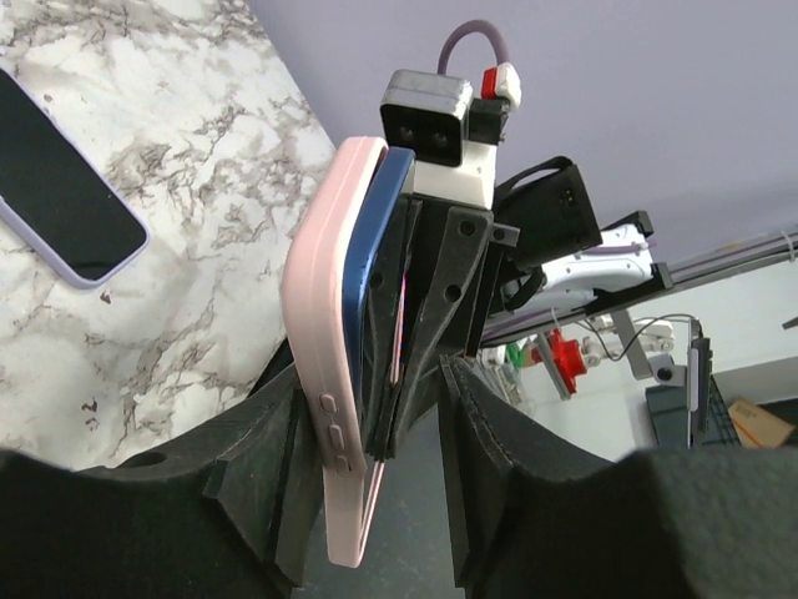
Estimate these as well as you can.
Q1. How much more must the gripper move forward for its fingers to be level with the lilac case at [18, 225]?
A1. 155 millimeters

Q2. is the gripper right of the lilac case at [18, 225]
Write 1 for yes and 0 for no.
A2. 1

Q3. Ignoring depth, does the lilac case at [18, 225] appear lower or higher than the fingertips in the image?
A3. higher

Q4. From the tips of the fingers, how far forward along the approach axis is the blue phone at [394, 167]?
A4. 31 millimeters

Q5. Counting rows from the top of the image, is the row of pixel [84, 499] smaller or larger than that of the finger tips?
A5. larger

